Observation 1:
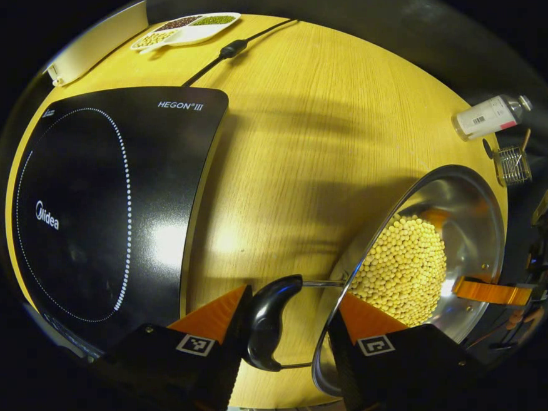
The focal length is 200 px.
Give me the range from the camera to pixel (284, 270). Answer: 15.1 cm.
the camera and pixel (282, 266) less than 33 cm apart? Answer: Yes.
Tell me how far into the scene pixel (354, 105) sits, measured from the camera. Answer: 17.4 cm.
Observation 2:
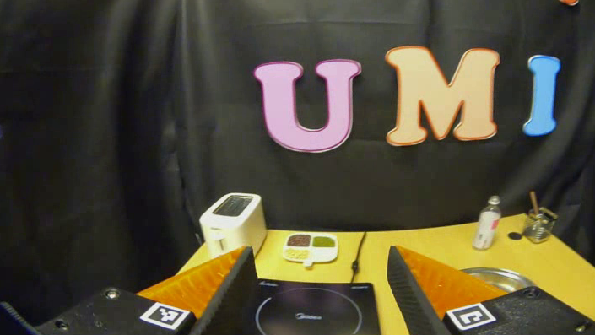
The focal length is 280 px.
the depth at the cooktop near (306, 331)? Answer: 38.1 cm.
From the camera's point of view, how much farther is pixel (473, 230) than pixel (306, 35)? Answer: 9.4 cm.
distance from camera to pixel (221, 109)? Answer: 72.6 cm.
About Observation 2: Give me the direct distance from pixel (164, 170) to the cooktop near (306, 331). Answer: 63.3 cm.
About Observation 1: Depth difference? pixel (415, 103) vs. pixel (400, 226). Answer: 3.5 cm.
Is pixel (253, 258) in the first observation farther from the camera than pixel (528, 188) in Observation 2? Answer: No.
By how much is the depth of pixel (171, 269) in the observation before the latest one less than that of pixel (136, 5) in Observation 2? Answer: 42.4 cm.
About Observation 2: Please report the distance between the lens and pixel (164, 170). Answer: 75.6 cm.
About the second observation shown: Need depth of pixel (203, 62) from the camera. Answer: 69.6 cm.
